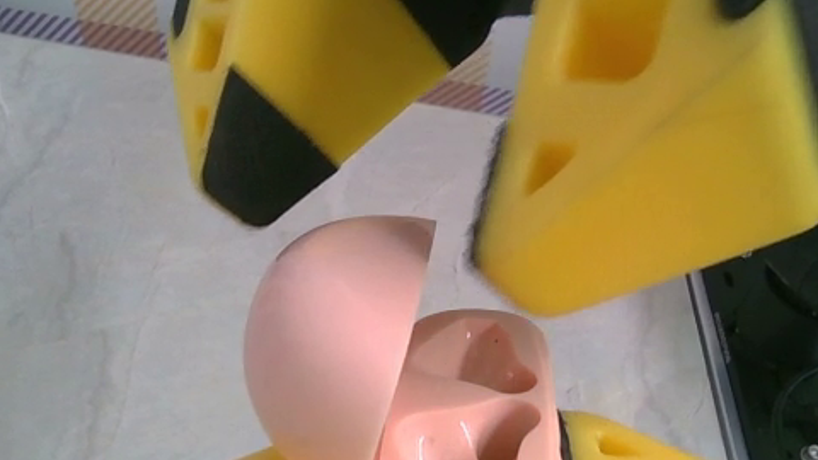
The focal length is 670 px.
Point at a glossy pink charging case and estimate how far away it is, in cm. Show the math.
Location: (426, 418)
Edges: (271, 437), (552, 400)
Apparent size = sqrt((552 - 271)^2 + (437 - 400)^2) = 283 px
True size ≈ 2.9 cm
Depth = focal length * true size / apparent size = 670 * 2.9 / 283 = 6.9 cm
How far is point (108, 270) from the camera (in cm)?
44.9
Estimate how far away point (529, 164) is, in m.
0.069
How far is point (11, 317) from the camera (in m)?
0.411
